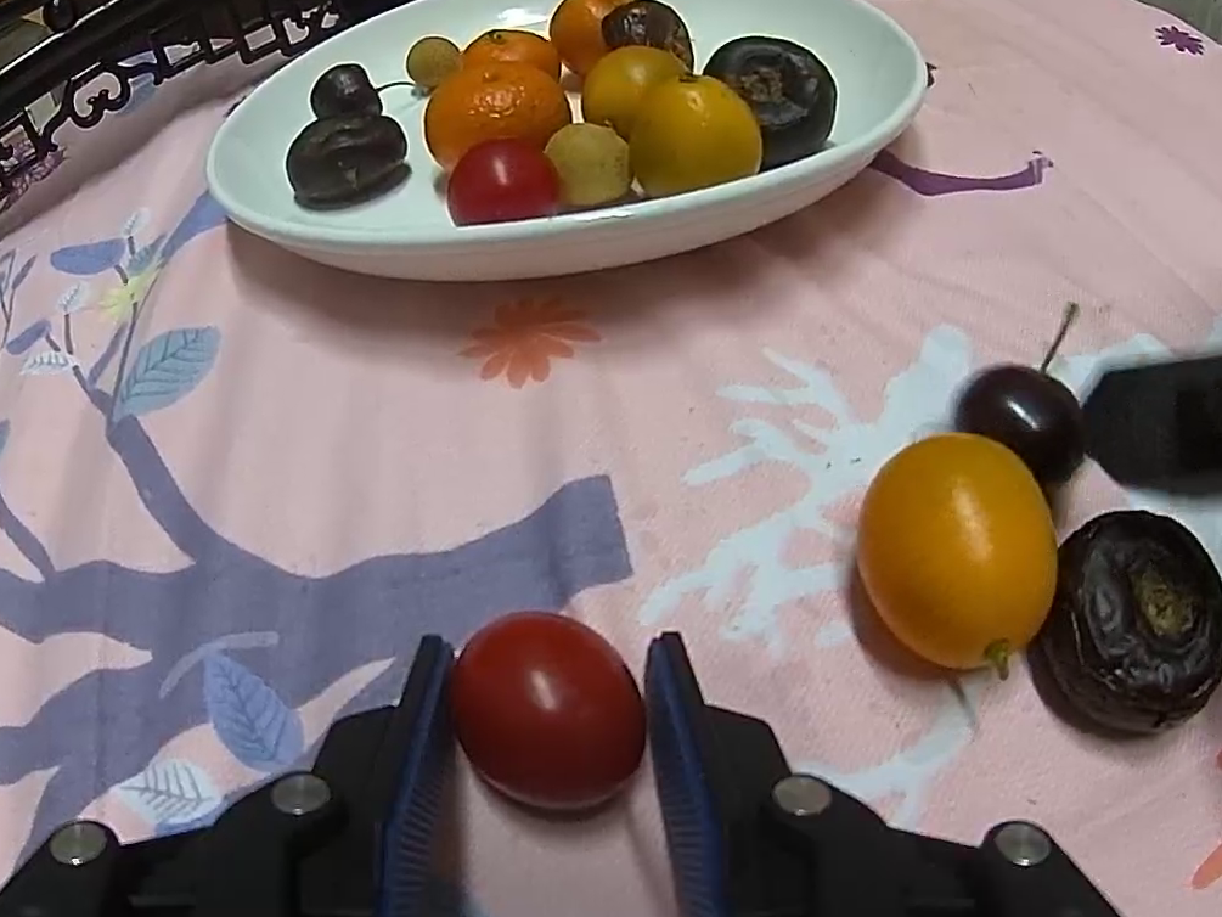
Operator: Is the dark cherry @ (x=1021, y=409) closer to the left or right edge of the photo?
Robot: right
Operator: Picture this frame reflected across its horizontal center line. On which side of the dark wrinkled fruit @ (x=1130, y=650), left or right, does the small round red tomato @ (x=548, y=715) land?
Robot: left
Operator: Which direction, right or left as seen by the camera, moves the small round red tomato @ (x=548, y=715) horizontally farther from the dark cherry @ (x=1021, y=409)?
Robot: left
